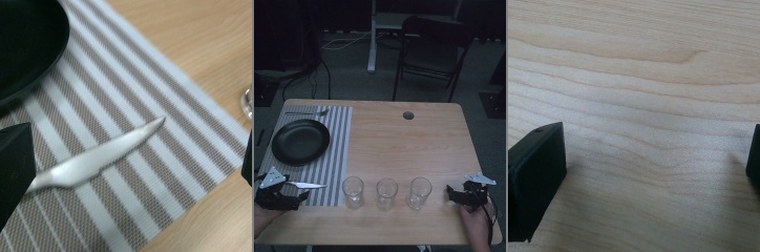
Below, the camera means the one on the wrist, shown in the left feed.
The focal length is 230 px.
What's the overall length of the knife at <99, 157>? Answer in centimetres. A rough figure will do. Best guess, 10 centimeters.
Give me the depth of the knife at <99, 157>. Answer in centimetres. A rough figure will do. I'd estimate 17 centimeters.
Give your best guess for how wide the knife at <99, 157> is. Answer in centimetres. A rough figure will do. It measures about 2 centimeters.
